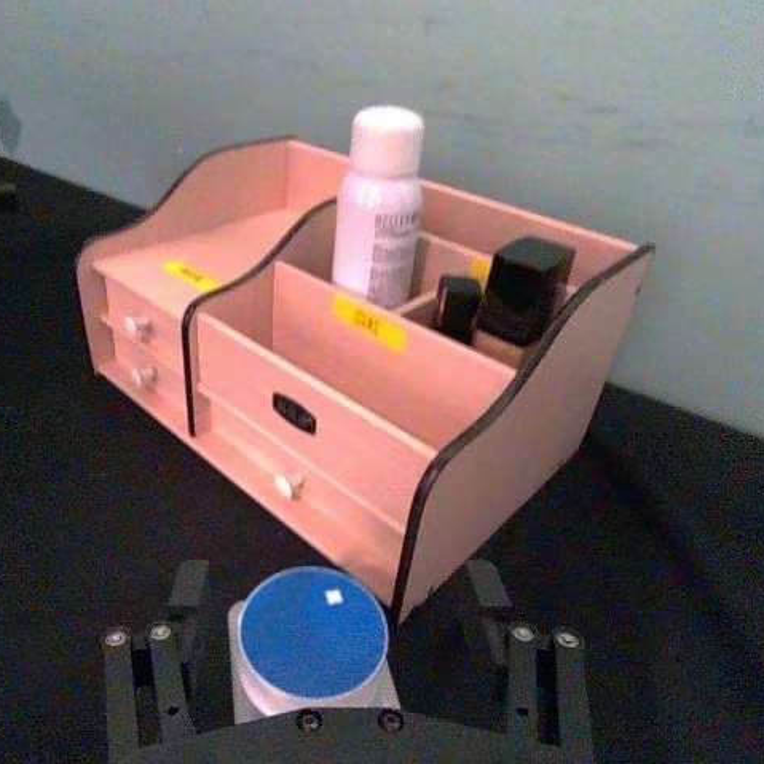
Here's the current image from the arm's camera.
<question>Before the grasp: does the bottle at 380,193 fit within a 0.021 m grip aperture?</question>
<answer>Nope</answer>
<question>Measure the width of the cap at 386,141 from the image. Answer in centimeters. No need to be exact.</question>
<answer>Approx. 3 cm</answer>
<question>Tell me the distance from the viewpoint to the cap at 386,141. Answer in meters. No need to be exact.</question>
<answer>Approx. 0.30 m</answer>
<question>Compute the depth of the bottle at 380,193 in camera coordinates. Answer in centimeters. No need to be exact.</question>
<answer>Approx. 31 cm</answer>
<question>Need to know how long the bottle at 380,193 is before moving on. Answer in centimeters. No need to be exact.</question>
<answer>Approx. 10 cm</answer>
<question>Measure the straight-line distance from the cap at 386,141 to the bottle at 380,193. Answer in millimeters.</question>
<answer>Approx. 25 mm</answer>
